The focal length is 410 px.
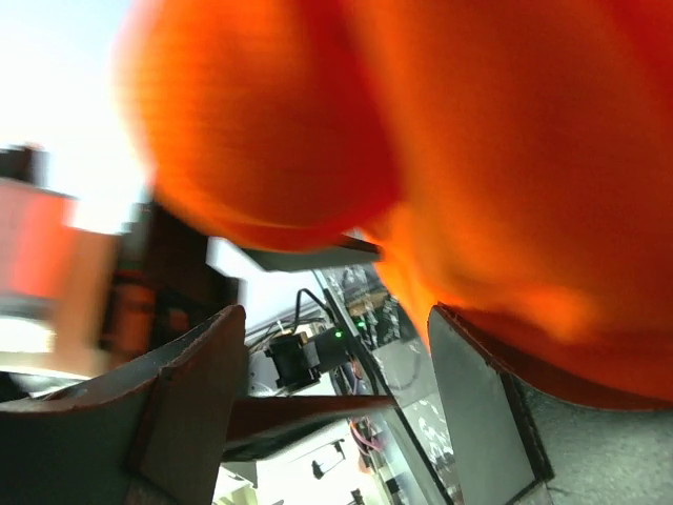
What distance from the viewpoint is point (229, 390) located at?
126 mm

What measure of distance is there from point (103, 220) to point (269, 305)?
16.65 inches

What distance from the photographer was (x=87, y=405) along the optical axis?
5.8cm

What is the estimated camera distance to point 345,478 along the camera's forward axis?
2.89 m

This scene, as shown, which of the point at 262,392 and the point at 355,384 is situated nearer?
the point at 262,392

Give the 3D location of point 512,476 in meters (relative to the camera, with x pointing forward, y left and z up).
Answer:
(0.078, -0.033, -0.042)

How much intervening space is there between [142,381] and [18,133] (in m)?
0.68

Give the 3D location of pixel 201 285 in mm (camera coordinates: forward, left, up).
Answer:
(202, 69, -14)

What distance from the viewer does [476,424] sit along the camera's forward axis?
0.321ft

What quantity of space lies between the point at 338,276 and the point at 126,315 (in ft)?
1.34

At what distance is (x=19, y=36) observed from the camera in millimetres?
514

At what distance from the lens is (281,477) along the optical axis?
9.115ft

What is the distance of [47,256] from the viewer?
111 mm

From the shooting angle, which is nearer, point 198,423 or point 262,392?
point 198,423

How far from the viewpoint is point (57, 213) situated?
0.380 ft

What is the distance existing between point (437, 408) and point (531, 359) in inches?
9.64

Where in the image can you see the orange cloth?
[494, 148]

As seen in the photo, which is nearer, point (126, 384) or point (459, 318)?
point (126, 384)
